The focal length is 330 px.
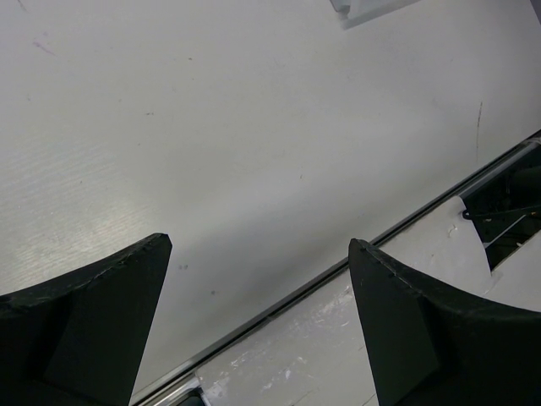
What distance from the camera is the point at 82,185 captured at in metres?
0.31

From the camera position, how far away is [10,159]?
0.29 meters

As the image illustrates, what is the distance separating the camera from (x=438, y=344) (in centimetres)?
7.0

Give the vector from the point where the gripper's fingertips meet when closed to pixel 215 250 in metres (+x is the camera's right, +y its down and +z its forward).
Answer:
(-0.052, 0.030, 0.197)

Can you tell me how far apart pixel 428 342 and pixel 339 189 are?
336 mm

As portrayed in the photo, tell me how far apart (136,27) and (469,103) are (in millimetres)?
463

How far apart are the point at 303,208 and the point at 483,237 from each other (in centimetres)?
27.6

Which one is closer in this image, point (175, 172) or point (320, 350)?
point (175, 172)

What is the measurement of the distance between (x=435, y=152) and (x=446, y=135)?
35mm

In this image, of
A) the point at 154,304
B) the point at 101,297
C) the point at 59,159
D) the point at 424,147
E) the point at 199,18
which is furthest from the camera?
the point at 424,147

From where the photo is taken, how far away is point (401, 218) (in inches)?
16.89

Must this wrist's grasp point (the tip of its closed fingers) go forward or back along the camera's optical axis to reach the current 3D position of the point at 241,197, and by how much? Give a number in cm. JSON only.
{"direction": "forward", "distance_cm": 21.2}

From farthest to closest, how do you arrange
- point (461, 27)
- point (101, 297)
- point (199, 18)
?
1. point (461, 27)
2. point (199, 18)
3. point (101, 297)

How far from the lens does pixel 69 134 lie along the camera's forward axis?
312 mm

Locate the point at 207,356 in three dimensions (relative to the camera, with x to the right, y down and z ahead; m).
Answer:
(-0.064, 0.152, 0.334)

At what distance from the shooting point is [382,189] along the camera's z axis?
42.3 cm

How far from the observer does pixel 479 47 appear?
51.0cm

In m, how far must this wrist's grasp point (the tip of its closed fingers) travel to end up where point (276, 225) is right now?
0.22

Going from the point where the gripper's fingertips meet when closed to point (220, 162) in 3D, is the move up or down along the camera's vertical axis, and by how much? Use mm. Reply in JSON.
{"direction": "up", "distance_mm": 63}

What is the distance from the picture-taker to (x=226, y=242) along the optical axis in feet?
1.15

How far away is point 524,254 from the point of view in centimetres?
49.9

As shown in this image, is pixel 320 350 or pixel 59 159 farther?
pixel 320 350

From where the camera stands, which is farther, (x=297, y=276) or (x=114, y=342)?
(x=297, y=276)

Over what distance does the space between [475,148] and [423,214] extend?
0.471 ft

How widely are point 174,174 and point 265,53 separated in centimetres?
18.0

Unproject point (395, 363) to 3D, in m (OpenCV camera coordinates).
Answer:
(0.035, 0.045, 0.093)

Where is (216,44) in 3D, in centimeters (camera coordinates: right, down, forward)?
(-6.0, -18.1, 36.9)
